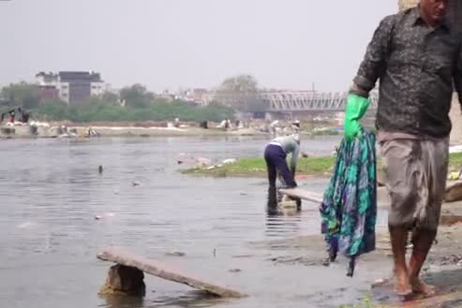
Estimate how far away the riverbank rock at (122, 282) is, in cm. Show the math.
Edge pixels: (100, 290), (145, 289)
Real size ≈ 32.5 cm
Size in pixels = √((145 − 100)² + (290 − 289)²) = 45 px
Focal length ≈ 1280 px
Distance = focal length × real size / size in pixels = 1280 × 32.5 / 45 = 924.4 cm
